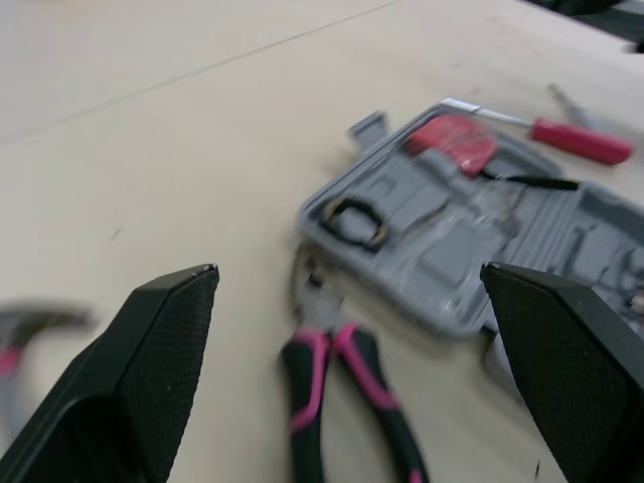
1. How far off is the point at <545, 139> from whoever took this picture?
0.346 m
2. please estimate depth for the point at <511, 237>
0.252 m
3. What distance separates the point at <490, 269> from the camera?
0.100 m
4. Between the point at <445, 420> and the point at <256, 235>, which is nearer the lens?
The point at <445, 420>
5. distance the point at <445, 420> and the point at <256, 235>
0.137 m
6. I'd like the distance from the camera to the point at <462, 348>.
0.202 m
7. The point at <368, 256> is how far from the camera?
0.219 m
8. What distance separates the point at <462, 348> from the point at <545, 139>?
0.241 m
